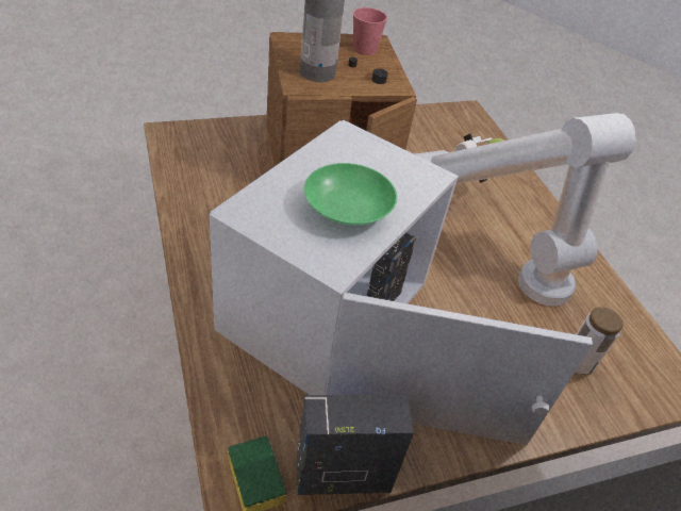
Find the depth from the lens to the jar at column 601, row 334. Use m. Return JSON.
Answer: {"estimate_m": 1.22}
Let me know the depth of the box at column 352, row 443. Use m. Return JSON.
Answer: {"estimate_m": 0.95}
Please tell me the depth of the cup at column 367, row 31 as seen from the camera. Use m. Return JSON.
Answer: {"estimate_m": 1.56}
